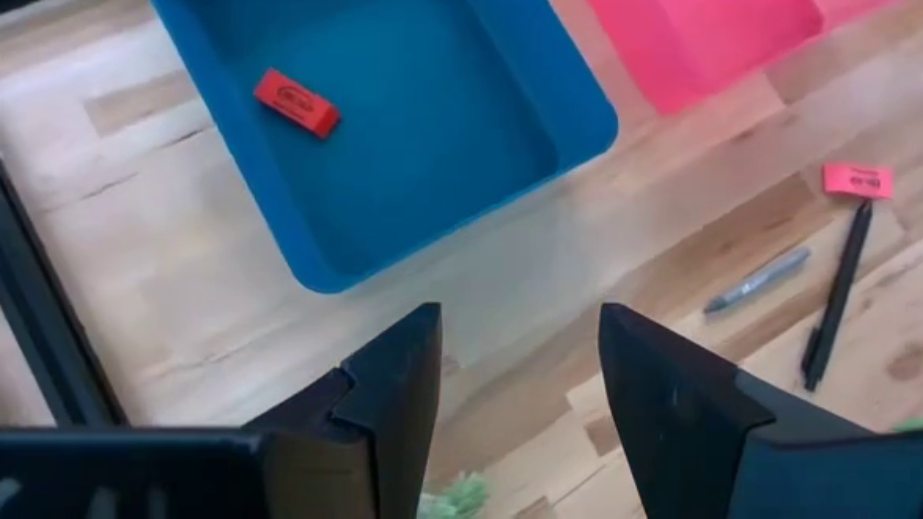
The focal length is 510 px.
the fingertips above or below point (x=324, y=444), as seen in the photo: above
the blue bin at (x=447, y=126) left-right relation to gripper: left
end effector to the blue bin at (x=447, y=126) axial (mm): 238
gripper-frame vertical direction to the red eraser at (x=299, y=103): up
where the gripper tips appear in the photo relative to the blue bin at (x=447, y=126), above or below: below
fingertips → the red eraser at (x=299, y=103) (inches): 10
